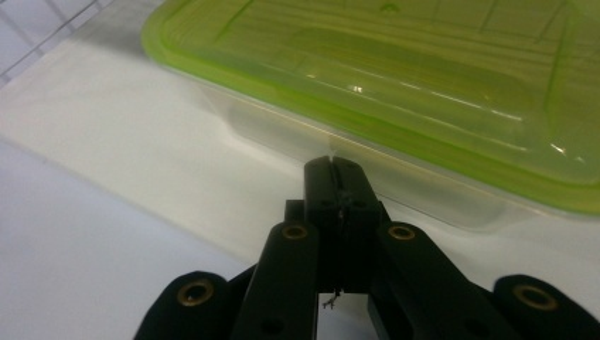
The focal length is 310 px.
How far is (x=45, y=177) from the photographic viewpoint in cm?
15.9

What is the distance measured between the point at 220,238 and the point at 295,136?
0.160ft

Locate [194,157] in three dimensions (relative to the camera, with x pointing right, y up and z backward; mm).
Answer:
(-47, 5, -139)

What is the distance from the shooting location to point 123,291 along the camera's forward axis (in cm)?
12.5

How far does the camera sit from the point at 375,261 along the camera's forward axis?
0.075m

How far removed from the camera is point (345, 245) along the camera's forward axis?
0.077 m

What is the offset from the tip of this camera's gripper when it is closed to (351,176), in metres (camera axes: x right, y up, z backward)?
(0.006, 0.005, 0.024)

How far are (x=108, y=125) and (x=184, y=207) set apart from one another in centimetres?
6.8

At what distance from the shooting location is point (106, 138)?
0.493 ft

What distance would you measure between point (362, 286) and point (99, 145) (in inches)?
5.47

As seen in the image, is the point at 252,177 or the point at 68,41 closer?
the point at 252,177

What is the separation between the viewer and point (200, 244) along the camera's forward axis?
0.436ft

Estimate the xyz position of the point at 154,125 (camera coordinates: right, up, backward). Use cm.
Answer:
(-7.1, 2.2, -15.2)

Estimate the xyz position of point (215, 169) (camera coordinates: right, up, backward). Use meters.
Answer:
(-0.037, 0.000, -0.135)

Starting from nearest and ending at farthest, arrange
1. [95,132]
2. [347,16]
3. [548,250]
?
[548,250], [95,132], [347,16]

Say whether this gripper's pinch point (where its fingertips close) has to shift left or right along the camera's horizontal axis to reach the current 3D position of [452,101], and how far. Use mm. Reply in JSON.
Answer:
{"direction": "right", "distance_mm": 66}

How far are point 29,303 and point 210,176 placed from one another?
0.293ft

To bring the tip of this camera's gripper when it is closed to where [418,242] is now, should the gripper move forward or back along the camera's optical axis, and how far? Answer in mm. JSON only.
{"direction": "back", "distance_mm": 45}

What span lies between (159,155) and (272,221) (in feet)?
0.212

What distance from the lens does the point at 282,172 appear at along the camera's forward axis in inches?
4.98

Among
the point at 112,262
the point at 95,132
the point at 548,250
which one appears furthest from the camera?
the point at 95,132

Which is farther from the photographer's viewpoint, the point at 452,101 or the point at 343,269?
the point at 452,101

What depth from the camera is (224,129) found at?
0.479ft

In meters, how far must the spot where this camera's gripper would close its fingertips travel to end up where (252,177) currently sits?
0.034

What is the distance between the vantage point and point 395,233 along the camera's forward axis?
72 mm

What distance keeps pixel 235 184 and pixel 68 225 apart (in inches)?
3.34

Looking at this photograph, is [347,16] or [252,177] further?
[347,16]
